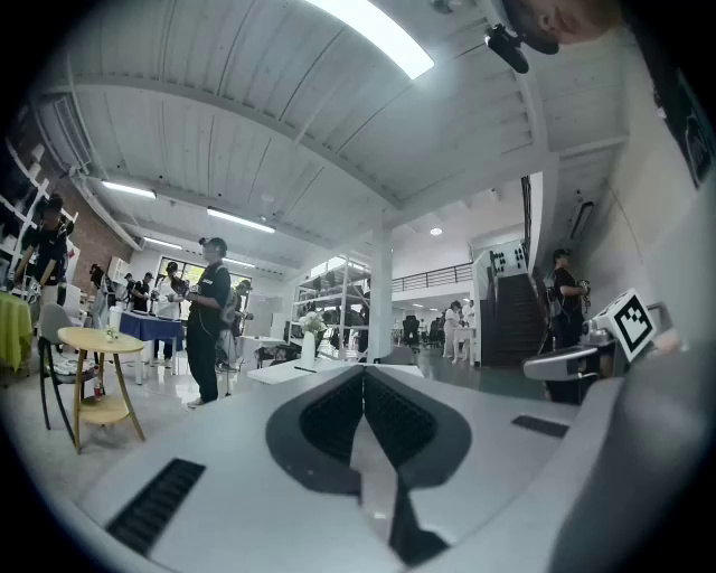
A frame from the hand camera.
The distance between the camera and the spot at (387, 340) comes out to 2.28 m.
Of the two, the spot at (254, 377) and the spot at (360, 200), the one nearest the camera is the spot at (254, 377).
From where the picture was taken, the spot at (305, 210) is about 2.75 m away.
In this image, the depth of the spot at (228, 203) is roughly 2.36 m.
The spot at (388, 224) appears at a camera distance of 2.66 m.
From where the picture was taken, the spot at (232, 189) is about 2.09 m away.
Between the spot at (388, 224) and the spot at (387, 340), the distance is 1.82 m.
